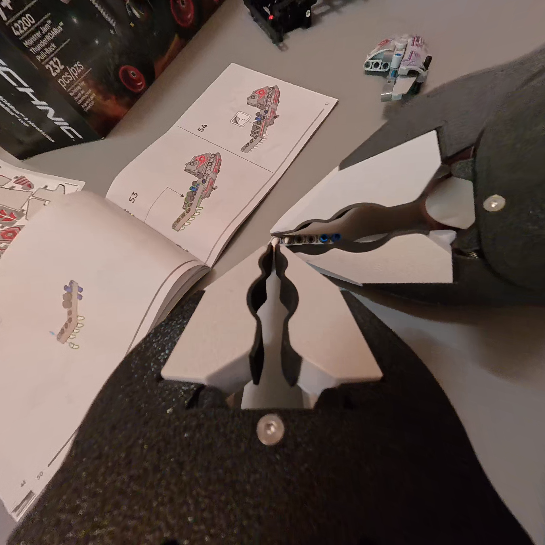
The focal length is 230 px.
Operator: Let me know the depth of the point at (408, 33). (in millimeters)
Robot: 231 mm
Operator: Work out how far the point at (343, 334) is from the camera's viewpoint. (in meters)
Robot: 0.077 m
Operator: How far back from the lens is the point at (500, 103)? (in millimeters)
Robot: 79 mm
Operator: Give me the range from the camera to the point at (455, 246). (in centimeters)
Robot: 10.4 cm
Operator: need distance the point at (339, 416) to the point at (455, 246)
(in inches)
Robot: 3.8 in
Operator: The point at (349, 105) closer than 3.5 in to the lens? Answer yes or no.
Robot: No
